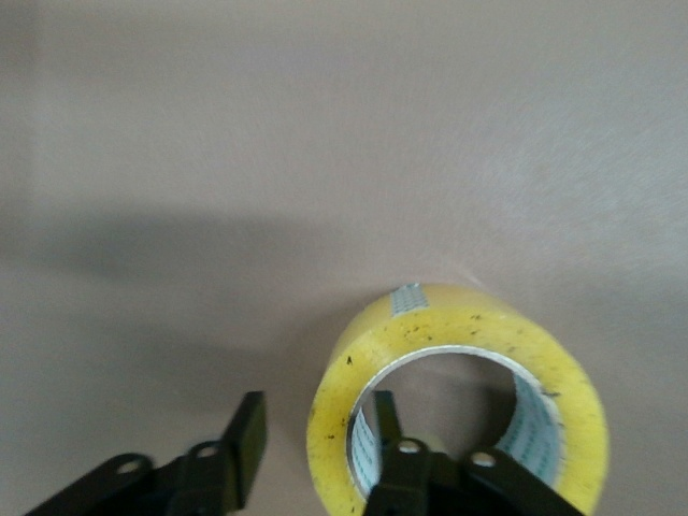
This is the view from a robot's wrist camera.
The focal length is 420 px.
How much distance separates the camera from the tape @ column 456, row 414? Answer: The depth is 19.5 centimetres.
How far is pixel column 51, row 468 from where the picture was taken? Answer: It's 22.6 centimetres away.
How far into the scene is pixel column 299, row 432, counting from the camera? Answer: About 20.5 centimetres from the camera.
Depth to pixel column 395, row 310, please. Answer: 15.7 centimetres or so.
Check which of pixel column 420, row 249 and pixel column 61, row 410 is farther from the camera. Answer: My answer is pixel column 61, row 410.
Tell me the distance from the camera to pixel column 527, row 427. Answer: 18.0 centimetres, roughly.
Report the depth value at pixel column 438, row 382. Answer: 19.4 centimetres or so.
How far is it from the tape @ column 456, row 414 over to pixel column 299, row 432? Answer: roughly 7.7 centimetres
